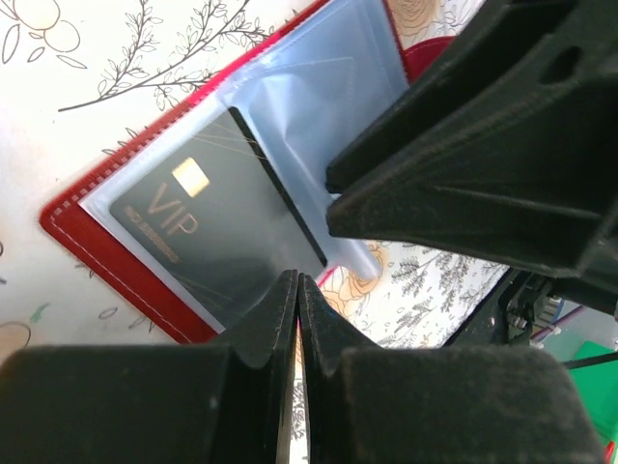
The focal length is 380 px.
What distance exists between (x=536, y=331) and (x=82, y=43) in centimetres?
47.4

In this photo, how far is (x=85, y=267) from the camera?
0.12 meters

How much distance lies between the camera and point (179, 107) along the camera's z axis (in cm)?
12.6

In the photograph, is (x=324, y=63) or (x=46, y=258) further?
(x=324, y=63)

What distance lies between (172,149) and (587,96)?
11.9 centimetres

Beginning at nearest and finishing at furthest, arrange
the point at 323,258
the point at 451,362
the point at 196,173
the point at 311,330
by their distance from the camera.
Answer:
the point at 451,362
the point at 311,330
the point at 196,173
the point at 323,258

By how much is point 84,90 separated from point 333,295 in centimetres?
14.0

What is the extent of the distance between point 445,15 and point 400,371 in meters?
0.21

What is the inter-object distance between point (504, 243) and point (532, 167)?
0.03m

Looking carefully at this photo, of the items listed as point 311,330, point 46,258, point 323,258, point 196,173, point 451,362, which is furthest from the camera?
point 323,258

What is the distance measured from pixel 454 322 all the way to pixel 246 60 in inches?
9.56

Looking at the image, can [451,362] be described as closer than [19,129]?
Yes

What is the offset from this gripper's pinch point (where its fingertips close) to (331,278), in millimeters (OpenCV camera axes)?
(17, 4, 43)

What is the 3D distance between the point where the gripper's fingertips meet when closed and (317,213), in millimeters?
33

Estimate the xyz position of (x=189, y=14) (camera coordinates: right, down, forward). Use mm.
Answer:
(-36, -71, 121)

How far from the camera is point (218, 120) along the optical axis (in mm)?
135

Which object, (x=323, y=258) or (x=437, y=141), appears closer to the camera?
(x=437, y=141)

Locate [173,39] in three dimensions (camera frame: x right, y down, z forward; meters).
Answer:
(-0.041, -0.063, 0.120)

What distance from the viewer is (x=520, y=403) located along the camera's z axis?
0.101ft

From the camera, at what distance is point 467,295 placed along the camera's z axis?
0.29 metres

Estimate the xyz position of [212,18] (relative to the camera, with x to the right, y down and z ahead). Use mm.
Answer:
(-30, -72, 125)

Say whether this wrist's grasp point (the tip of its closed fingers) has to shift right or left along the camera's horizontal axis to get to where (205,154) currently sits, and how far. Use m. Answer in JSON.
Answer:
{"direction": "left", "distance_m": 0.033}

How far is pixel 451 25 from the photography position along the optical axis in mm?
199

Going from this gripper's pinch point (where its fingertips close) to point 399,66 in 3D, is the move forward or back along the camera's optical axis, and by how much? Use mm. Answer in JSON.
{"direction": "forward", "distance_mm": 26}

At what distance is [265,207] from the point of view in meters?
0.15

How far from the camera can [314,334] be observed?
8.5cm

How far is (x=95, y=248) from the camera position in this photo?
0.398 ft
